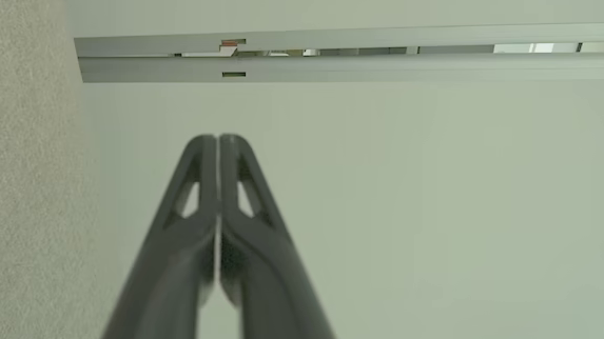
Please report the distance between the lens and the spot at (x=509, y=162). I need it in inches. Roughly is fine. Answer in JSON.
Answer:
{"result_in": 35}
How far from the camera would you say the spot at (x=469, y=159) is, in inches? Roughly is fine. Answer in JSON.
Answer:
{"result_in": 35}
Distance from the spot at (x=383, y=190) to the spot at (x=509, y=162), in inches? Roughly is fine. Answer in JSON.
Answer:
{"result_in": 8}
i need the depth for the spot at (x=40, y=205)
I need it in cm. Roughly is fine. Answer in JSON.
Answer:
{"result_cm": 32}
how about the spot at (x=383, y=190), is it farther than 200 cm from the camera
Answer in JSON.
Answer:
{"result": false}
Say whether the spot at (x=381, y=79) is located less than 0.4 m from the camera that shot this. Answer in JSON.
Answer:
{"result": false}
